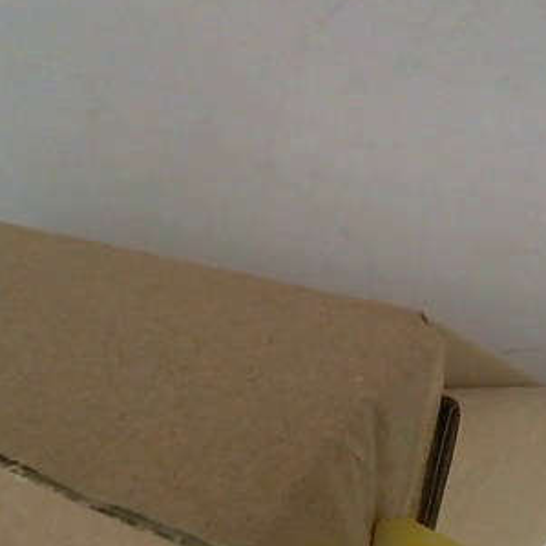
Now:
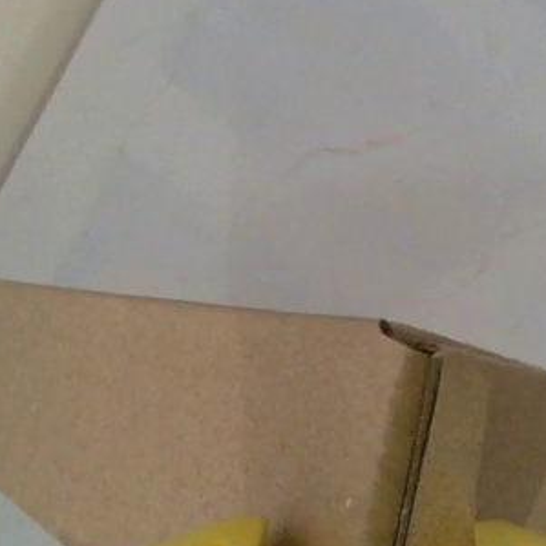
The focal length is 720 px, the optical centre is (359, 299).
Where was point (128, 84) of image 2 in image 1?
out of view
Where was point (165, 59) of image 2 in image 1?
out of view
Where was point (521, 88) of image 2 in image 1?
out of view
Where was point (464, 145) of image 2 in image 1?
out of view
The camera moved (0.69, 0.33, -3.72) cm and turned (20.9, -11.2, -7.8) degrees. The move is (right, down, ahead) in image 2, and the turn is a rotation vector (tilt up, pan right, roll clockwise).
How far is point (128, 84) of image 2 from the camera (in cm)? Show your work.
In image 1: out of view, so can't triangulate
Estimated depth ≈ 63.2 cm
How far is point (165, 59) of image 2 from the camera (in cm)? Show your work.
In image 1: out of view, so can't triangulate
Estimated depth ≈ 61.2 cm
